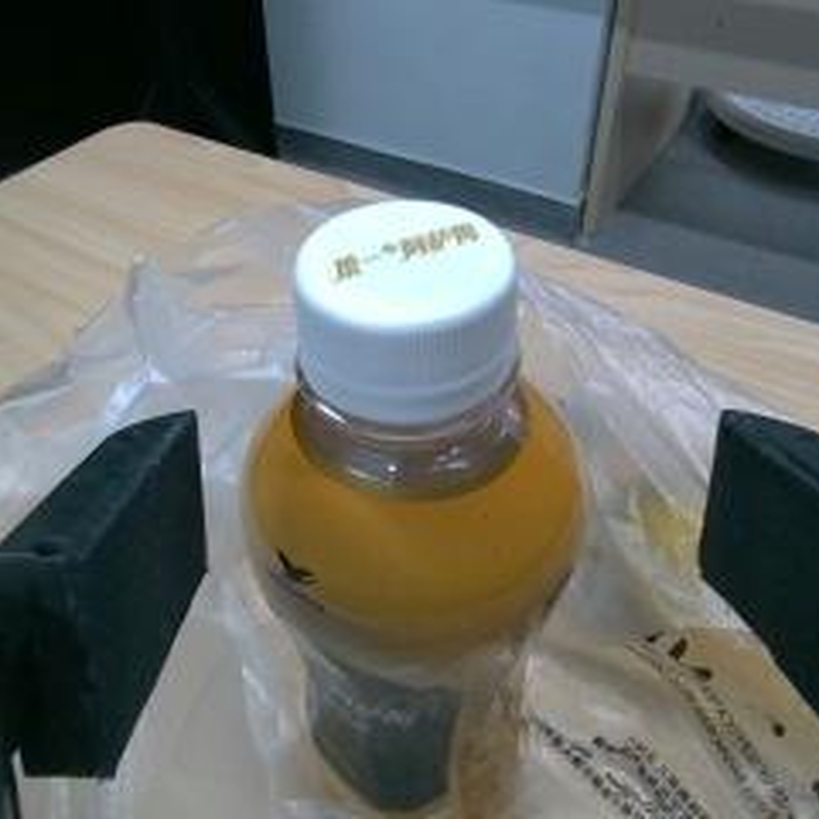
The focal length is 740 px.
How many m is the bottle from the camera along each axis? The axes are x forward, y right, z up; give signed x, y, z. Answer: (0.104, 0.003, -0.010)
